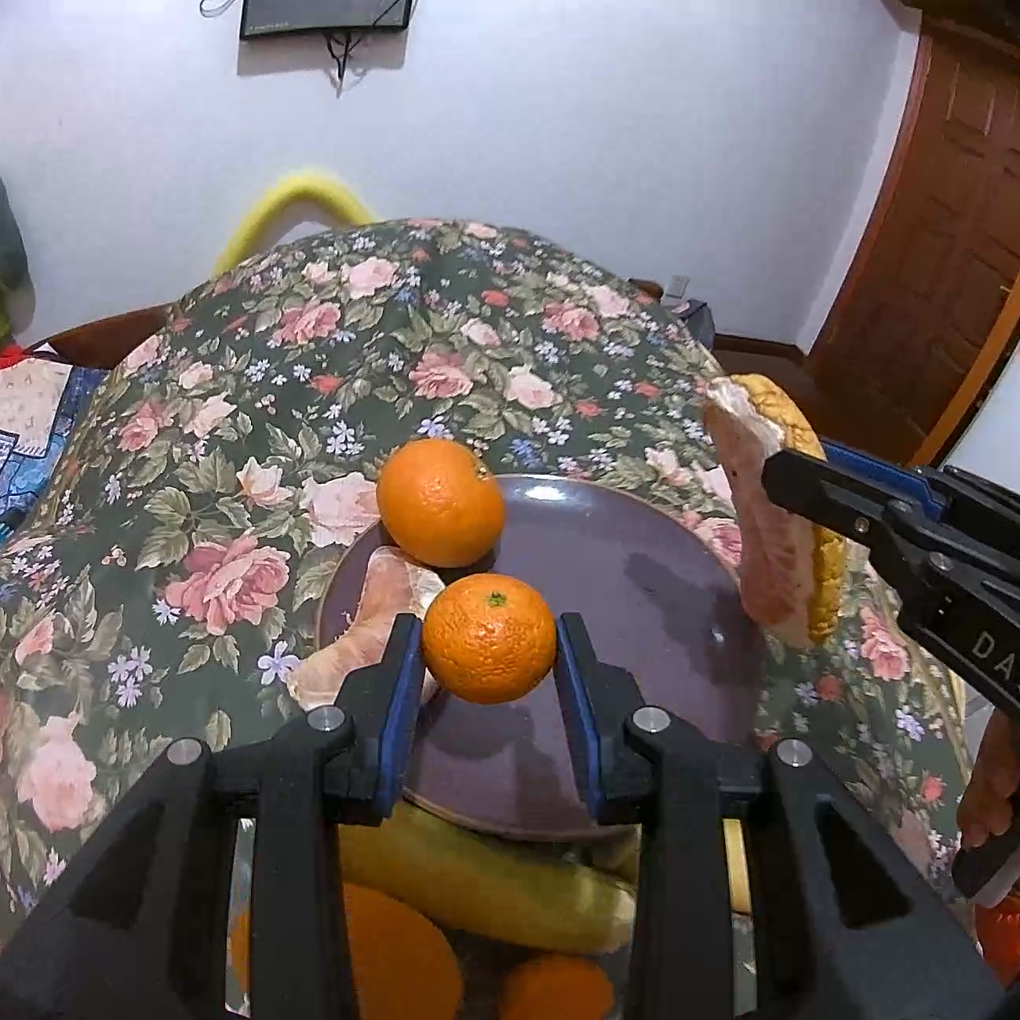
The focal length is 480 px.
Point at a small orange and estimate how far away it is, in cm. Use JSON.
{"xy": [440, 500], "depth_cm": 20.3}
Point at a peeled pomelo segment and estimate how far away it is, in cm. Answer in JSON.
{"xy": [396, 582], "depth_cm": 20.8}
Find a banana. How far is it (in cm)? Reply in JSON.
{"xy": [475, 883], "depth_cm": 11.1}
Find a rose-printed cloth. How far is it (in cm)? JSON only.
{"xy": [147, 610], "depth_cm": 17.5}
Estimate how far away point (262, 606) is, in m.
0.20
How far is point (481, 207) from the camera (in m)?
1.17
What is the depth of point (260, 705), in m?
0.16
